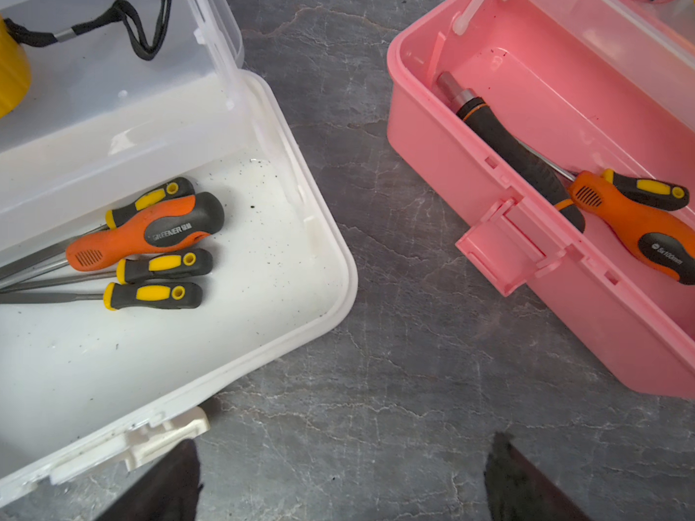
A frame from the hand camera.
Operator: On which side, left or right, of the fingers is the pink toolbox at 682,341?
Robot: right
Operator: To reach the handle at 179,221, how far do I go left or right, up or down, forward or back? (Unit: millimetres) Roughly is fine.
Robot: left by 104 millimetres / up by 22 millimetres / forward by 141 millimetres
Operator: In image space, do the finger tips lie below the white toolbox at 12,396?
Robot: yes
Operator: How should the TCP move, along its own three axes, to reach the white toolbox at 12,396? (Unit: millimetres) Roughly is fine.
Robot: left by 210 millimetres / down by 71 millimetres / forward by 92 millimetres
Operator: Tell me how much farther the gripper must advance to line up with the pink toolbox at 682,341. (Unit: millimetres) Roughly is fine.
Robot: 66 millimetres
